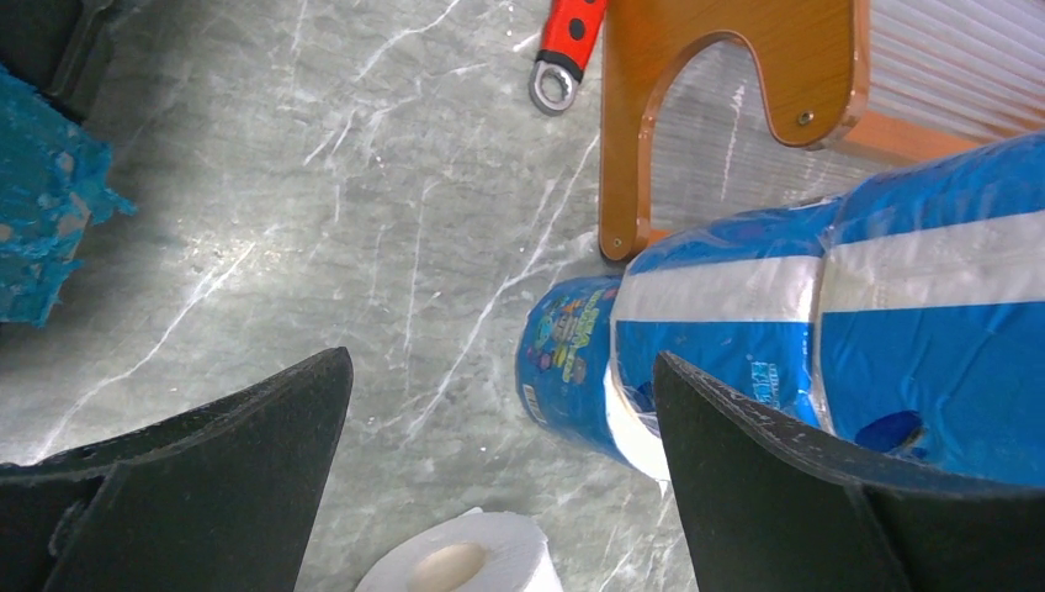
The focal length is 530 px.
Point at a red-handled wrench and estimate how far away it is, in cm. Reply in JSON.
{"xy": [567, 54], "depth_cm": 33.9}
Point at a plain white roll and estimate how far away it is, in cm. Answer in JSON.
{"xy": [481, 554], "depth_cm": 27.1}
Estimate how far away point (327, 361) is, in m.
0.130
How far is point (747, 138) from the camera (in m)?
0.428
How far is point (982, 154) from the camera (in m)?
0.132
